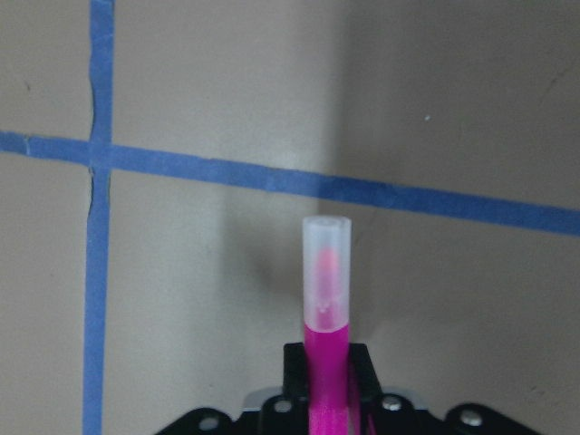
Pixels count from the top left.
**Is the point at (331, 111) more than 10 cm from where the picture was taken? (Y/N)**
Y

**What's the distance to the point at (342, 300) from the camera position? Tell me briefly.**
That's 15 cm.

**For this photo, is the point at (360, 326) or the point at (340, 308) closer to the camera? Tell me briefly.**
The point at (340, 308) is nearer.

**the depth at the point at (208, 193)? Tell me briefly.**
18 cm or so.

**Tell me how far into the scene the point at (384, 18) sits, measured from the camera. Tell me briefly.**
It's roughly 16 cm from the lens.

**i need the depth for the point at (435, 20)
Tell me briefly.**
Roughly 16 cm from the viewpoint.

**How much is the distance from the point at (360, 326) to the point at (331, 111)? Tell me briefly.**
Looks like 9 cm.

